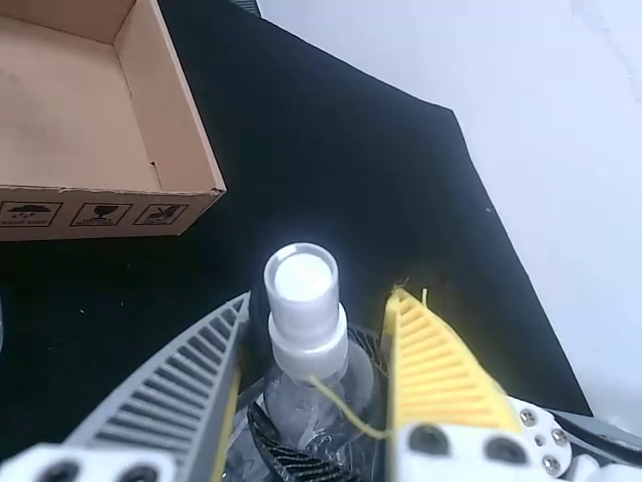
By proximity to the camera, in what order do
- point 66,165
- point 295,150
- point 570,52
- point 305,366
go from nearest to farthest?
point 305,366
point 66,165
point 295,150
point 570,52

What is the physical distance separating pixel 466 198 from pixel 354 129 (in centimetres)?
21.8

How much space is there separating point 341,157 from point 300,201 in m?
0.106

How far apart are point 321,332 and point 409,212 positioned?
15.96 inches

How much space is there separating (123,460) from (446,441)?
5.2cm

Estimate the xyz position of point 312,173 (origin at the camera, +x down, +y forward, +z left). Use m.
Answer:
(-0.056, 0.417, -0.002)

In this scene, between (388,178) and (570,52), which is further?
(570,52)

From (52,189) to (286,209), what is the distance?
7.70 inches

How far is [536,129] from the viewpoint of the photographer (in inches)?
26.59

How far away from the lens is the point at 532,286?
0.638 metres

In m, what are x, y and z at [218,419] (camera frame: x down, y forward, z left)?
(0.037, 0.092, 0.019)

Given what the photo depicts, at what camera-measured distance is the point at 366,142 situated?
51.9 cm

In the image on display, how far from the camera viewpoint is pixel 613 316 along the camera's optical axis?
585 millimetres

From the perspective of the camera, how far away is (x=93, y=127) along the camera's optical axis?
28.9cm

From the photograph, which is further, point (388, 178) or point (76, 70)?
point (388, 178)

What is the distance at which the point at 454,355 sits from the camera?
9.8cm

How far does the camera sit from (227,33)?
444 millimetres

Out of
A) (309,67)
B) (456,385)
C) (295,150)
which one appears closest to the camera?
(456,385)

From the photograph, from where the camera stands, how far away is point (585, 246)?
616 millimetres

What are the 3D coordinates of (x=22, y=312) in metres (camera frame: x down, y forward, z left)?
(0.037, 0.213, 0.134)

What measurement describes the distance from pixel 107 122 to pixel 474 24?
674mm

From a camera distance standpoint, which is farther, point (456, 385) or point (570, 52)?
point (570, 52)

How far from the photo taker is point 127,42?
322 mm
